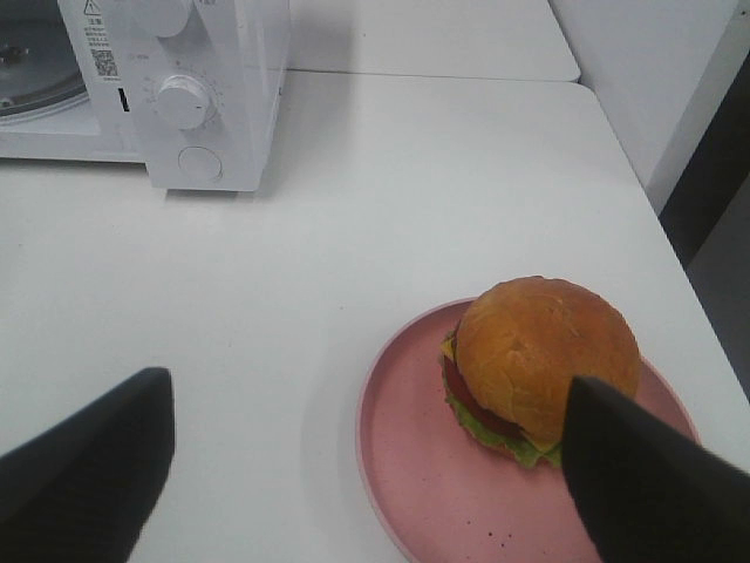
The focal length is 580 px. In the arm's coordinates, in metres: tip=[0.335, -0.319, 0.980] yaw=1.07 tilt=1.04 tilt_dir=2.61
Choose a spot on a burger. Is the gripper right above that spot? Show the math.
Burger: pixel (541, 364)
Spot straight below the gripper: below the picture
Error right in the picture ≈ 0.093 m
Error up in the picture ≈ 0.090 m
Picture right, in the arm's axes = (cos(yaw), sin(yaw)) = (cos(1.07), sin(1.07)) = (0.480, 0.877)
Picture up, in the arm's axes = (-sin(yaw), cos(yaw)) = (-0.877, 0.480)
Move = error right × picture right + error up × picture up = 0.093 × (0.480, 0.877) + 0.090 × (-0.877, 0.480) = (-0.034, 0.125) m
Goal = tip + move = (0.335, -0.319) + (-0.034, 0.125) = (0.301, -0.194) m
Length of the move = √((-0.034)² + 0.125²) = 0.130 m
Lined up (within 0.02 m)? 0.130 ≥ 0.02, so no
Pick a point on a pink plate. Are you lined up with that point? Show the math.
Pink plate: pixel (410, 469)
Spot straight below the gripper: below the picture
Error right in the picture ≈ 0.037 m
Error up in the picture ≈ 0.066 m
Picture right, in the arm's axes = (cos(yaw), sin(yaw)) = (cos(1.07), sin(1.07)) = (0.480, 0.877)
Picture up, in the arm's axes = (-sin(yaw), cos(yaw)) = (-0.877, 0.480)
Move = error right × picture right + error up × picture up = 0.037 × (0.480, 0.877) + 0.066 × (-0.877, 0.480) = (-0.040, 0.064) m
Goal = tip + move = (0.335, -0.319) + (-0.040, 0.064) = (0.295, -0.255) m
Length of the move = √((-0.040)² + 0.064²) = 0.075 m
Lined up (within 0.02 m)? 0.075 ≥ 0.02, so no
